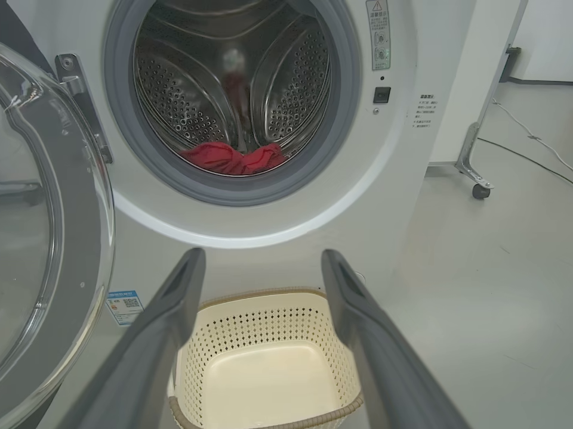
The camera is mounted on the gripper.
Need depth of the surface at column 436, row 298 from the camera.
approximately 70.3cm

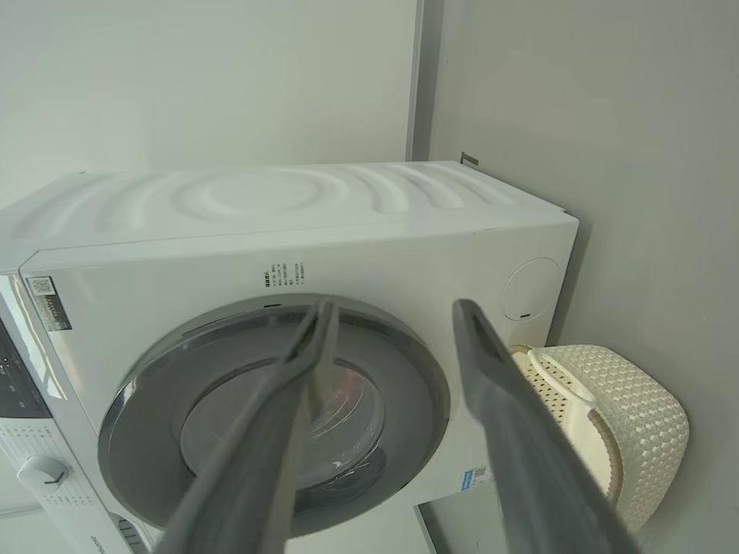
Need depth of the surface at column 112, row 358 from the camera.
approximately 43.8cm

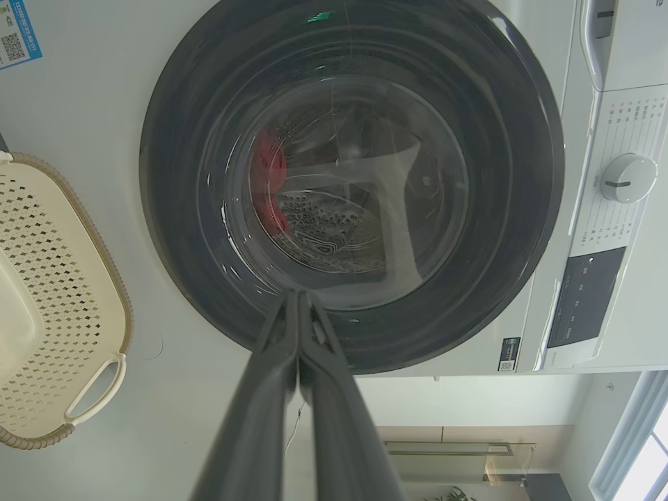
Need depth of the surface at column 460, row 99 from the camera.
approximately 36.6cm

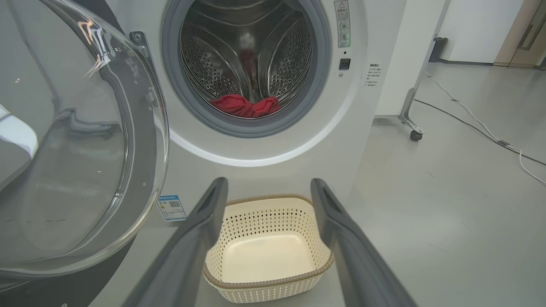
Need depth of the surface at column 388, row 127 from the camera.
approximately 121.6cm

